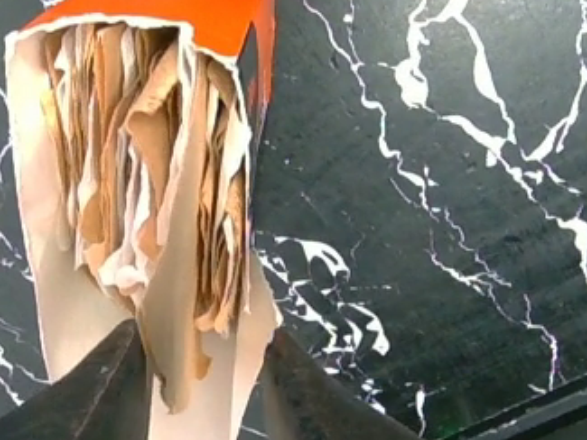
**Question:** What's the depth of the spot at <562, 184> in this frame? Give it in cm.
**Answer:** 32.3 centimeters

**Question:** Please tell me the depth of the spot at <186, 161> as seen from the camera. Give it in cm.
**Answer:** 15.5 centimeters

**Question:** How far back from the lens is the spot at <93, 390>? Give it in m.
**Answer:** 0.098 meters

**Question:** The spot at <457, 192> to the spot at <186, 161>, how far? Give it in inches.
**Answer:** 7.6 inches

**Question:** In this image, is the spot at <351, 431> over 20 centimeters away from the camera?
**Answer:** no

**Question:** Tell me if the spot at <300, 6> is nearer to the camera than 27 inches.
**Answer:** yes

